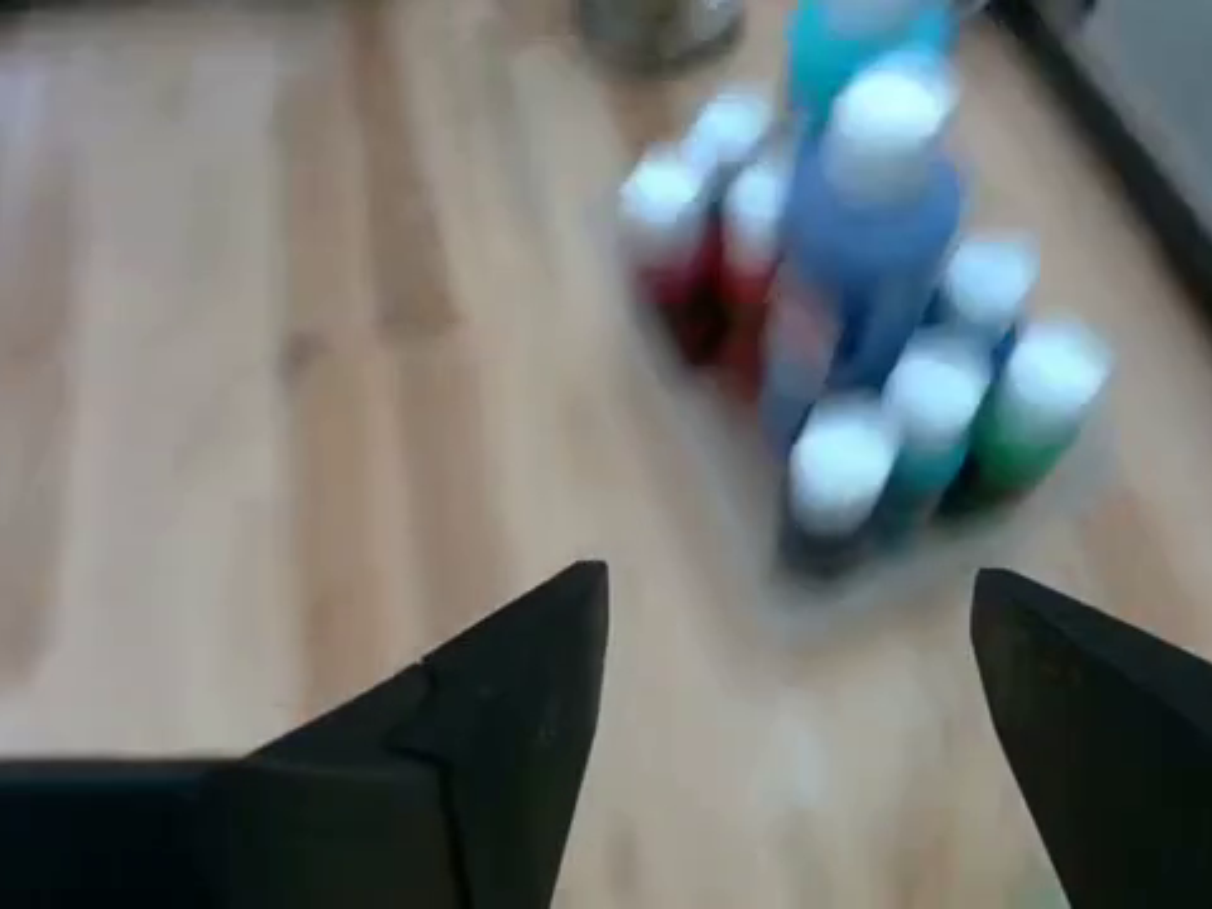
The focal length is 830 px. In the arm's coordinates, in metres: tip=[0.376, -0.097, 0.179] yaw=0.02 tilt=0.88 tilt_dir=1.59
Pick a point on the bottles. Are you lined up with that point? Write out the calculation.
Bottles: pixel (864, 301)
Spot straight below the gripper: (750, 798)
Gap right in the image ~ 0.029 m
Gap up in the image ~ 0.110 m
Image right, in the arm's axes = (cos(yaw), sin(yaw)) = (cos(0.02), sin(0.02)) = (1.000, 0.020)
Image up, in the arm's axes = (-sin(yaw), cos(yaw)) = (-0.020, 1.000)
Move = gap right * image right + gap up * image up = 0.029 * (1.000, 0.020) + 0.110 * (-0.020, 1.000) = (0.027, 0.111) m
New position = tip + move = (0.376, -0.097) + (0.027, 0.111) = (0.403, 0.014) m
Length of the move = sqrt(0.027**2 + 0.111**2) = 0.114 m
Lined up (within 0.02 m)? 0.114 >= 0.02, so no
